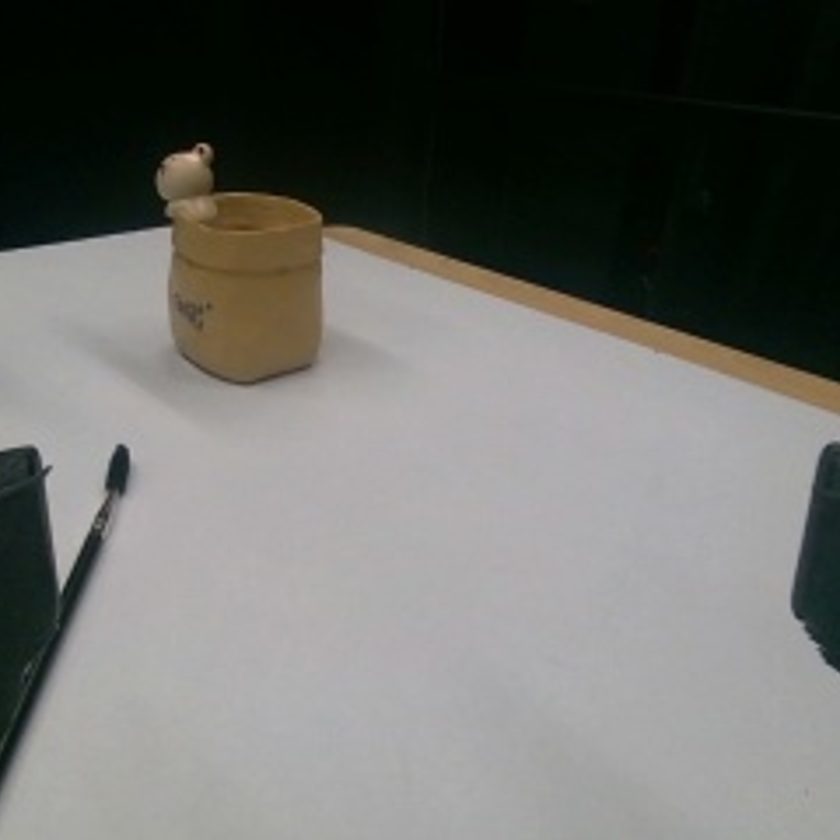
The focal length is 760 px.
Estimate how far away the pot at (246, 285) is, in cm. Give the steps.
True size ≈ 7.7 cm
Edge pixels: (168, 270), (321, 254)
Apparent size = √((321 - 168)² + (270 - 254)²) = 154 px
Depth = focal length · true size / apparent size = 760 · 7.7 / 154 = 38.0 cm
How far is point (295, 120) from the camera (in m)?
1.027
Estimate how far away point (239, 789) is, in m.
0.181
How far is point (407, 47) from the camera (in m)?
1.282
